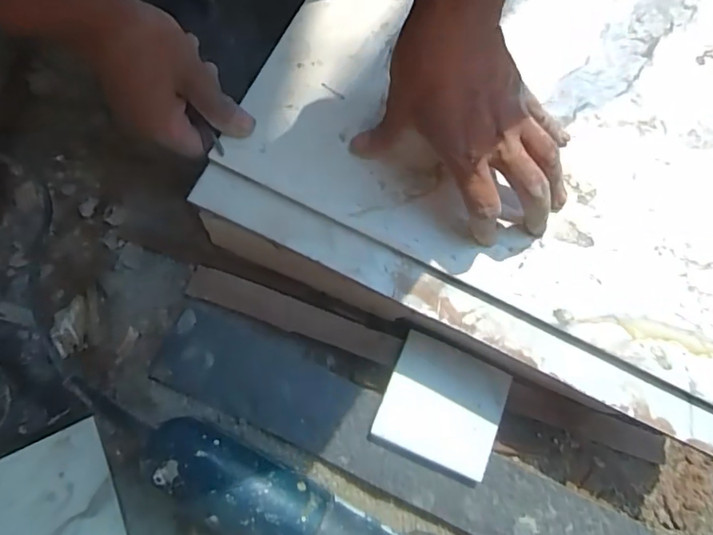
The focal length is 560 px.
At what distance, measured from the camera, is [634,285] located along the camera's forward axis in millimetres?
378

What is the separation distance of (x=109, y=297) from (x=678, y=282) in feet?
1.376

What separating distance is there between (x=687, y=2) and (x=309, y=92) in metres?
0.314

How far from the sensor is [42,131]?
0.462m

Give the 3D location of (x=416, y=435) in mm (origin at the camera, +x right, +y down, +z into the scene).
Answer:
(46, 125, 420)

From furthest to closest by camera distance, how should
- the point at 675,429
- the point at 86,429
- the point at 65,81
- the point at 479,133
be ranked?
the point at 65,81, the point at 86,429, the point at 675,429, the point at 479,133

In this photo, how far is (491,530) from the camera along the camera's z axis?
1.364 feet

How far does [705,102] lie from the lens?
410mm

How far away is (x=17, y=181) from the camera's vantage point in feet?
1.507

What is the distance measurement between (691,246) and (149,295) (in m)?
0.405

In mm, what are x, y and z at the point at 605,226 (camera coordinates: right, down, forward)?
(177, -29, 388)

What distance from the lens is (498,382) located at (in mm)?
436

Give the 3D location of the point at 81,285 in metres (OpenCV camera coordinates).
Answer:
(-0.217, 0.014, 0.449)

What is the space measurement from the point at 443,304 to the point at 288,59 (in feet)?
0.698

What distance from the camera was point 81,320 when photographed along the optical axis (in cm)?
43.8

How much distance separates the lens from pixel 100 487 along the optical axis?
39.7 cm

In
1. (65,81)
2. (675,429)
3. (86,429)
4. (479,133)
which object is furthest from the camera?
(65,81)

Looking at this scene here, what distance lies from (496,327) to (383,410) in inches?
4.36

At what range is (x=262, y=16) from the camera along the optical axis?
1.774 feet

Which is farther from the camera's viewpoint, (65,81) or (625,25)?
(65,81)

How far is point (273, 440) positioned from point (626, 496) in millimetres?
279

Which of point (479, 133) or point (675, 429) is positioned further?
point (675, 429)

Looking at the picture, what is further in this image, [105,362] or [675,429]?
[105,362]
